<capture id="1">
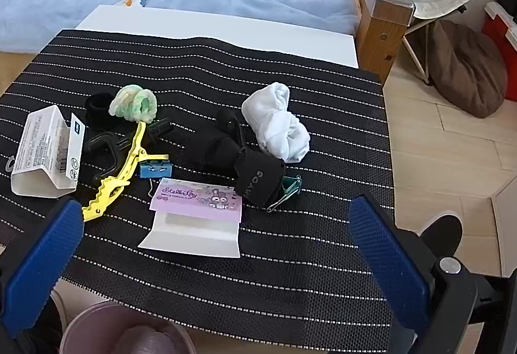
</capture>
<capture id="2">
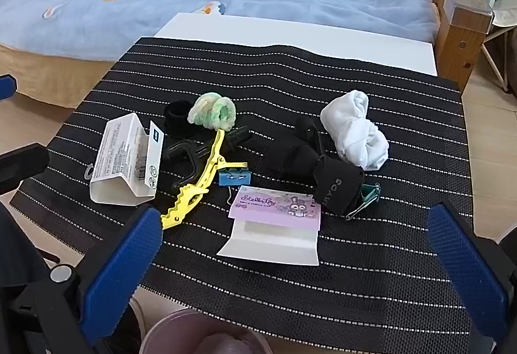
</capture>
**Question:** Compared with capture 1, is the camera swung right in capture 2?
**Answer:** No

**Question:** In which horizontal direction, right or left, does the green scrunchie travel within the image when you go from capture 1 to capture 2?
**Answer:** Right

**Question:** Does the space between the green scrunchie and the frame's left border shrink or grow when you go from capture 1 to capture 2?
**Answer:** Grow

